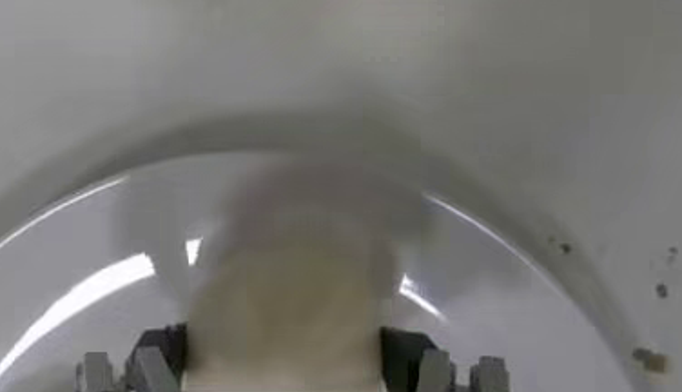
depth from camera for the plate at pixel (29, 333)
Reply in plain English. -> Its depth is about 21.5 centimeters.
What's the distance to the surface at (49, 293) from the camera position? Reply in plain English. -> Depth: 21.5 centimeters.
What distance is there between the baozi at pixel (294, 289) and the plate at pixel (29, 333)? Reply in plain English. -> I get 10.5 centimeters.
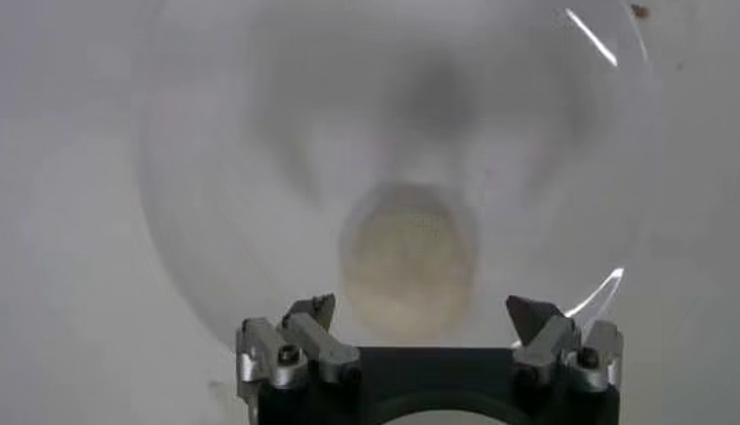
depth from camera for the white plate at pixel (232, 149)
Reply in plain English. -> Its depth is about 28.1 centimeters.
What's the distance to the surface at (232, 267) from the camera position? Reply in plain English. -> Depth: 29.0 centimeters.
What distance is there between the white plate at pixel (232, 149) and the surface at (565, 17)? Reply in plain English. -> I get 22.6 centimeters.
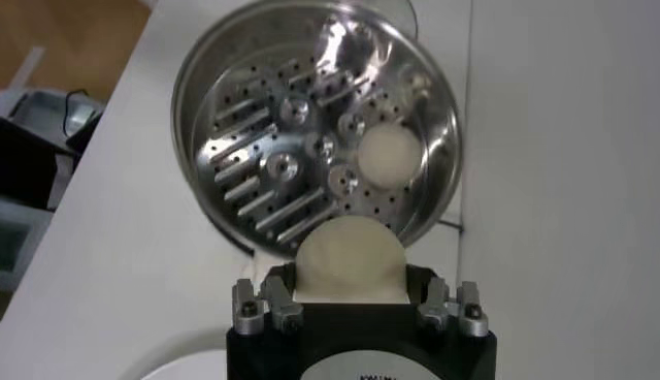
depth from camera for the surface at (203, 111)
Reply in plain English. -> Its depth is about 38.0 centimeters.
What's the distance to the baozi at pixel (349, 260) from the camera position? Reply in plain English. -> Depth: 21.6 centimeters.
What distance is there between the baozi at pixel (349, 260) and the surface at (407, 48)? Reply in plain English. -> I get 28.2 centimeters.
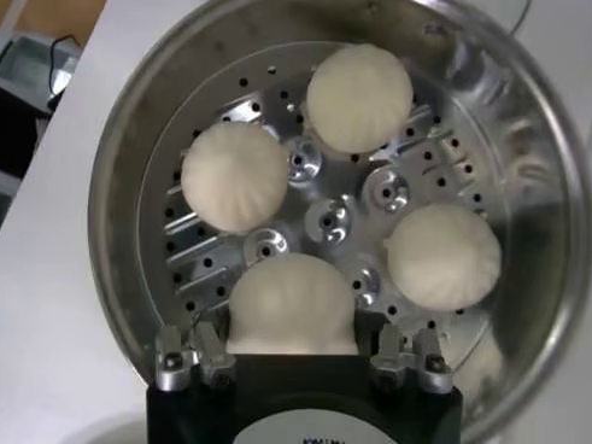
depth from camera for the surface at (214, 255)
Reply in plain English. -> Its depth is about 28.9 centimeters.
What's the distance to the steamer at pixel (533, 145) from the camera position? Reply in plain English. -> Depth: 26.5 centimeters.
What distance is there between the surface at (336, 59) and the surface at (189, 280)? Reply in plain English. -> I get 18.9 centimeters.
